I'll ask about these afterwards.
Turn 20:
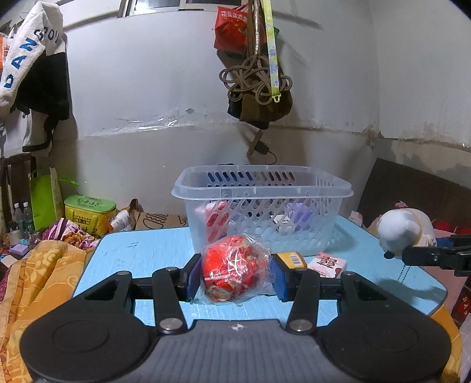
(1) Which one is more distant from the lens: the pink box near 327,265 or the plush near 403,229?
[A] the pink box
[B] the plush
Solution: [A]
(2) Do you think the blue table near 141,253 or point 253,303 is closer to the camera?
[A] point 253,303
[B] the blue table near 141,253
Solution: [A]
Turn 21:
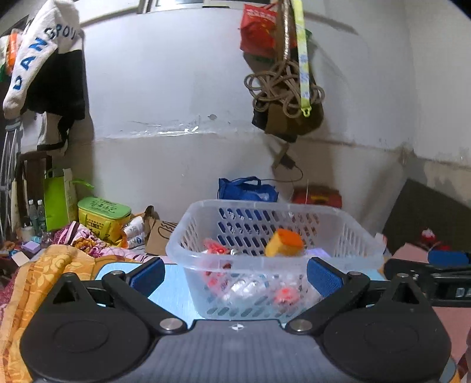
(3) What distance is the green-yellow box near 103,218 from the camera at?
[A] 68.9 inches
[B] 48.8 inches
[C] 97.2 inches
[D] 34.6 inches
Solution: [D]
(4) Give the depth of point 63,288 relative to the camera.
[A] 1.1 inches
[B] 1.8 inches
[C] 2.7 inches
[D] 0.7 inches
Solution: [C]
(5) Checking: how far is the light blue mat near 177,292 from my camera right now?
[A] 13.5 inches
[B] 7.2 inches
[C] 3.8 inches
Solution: [A]
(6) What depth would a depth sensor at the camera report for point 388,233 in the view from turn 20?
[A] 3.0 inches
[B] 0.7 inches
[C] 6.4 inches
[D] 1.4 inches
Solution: [C]
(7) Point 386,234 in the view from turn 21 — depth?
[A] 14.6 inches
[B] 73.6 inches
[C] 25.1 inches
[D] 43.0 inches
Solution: [D]
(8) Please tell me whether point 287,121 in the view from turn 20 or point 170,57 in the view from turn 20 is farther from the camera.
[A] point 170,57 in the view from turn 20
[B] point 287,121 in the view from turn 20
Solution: [B]
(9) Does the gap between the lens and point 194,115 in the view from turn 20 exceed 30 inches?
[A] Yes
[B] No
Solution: [A]
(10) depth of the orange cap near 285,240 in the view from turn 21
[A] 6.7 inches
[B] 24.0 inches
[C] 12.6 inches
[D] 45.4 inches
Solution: [C]
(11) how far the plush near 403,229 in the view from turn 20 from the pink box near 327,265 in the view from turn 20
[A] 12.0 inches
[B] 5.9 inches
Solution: [B]
